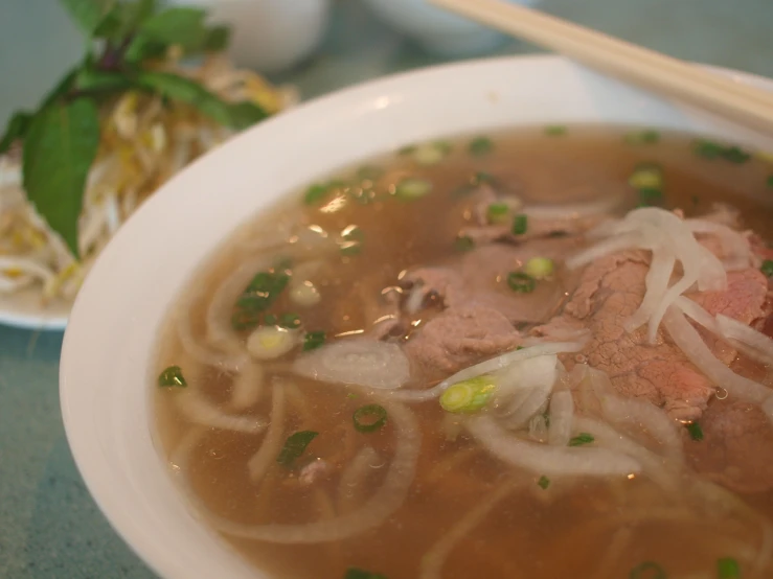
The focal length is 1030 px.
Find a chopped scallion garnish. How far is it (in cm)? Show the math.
Position in the image: (468, 395)
Edges: (440, 406), (495, 384)
Span in pixels = sqrt((495 - 440)^2 + (406 - 384)^2) = 59 px
Actual span ≈ 1.4 cm
Distance from the camera = focal length * actual span / span in pixels = 1030 * 1.4 / 59 = 24.4 cm
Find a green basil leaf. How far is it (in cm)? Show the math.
Position in the image: (60, 163)
Edges: (66, 105), (70, 249)
Span in pixels = sqrt((70 - 66)^2 + (249 - 105)^2) = 144 px
Actual span ≈ 4.4 cm
Distance from the camera = focal length * actual span / span in pixels = 1030 * 4.4 / 144 = 31.5 cm
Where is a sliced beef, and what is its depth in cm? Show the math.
Position in the image: (493, 280)
Edges: (403, 280), (570, 280)
Span in pixels = 570 - 403 = 167 px
Actual span ≈ 4.5 cm
Distance from the camera = focal length * actual span / span in pixels = 1030 * 4.5 / 167 = 27.8 cm
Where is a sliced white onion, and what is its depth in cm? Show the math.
Position in the image: (491, 367)
Edges: (390, 394), (583, 342)
Span in pixels = sqrt((583 - 390)^2 + (394 - 342)^2) = 200 px
Actual span ≈ 4.7 cm
Distance from the camera = focal length * actual span / span in pixels = 1030 * 4.7 / 200 = 24.2 cm
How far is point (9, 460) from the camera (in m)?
0.270
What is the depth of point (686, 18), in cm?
42.2
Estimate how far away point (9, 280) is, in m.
0.329
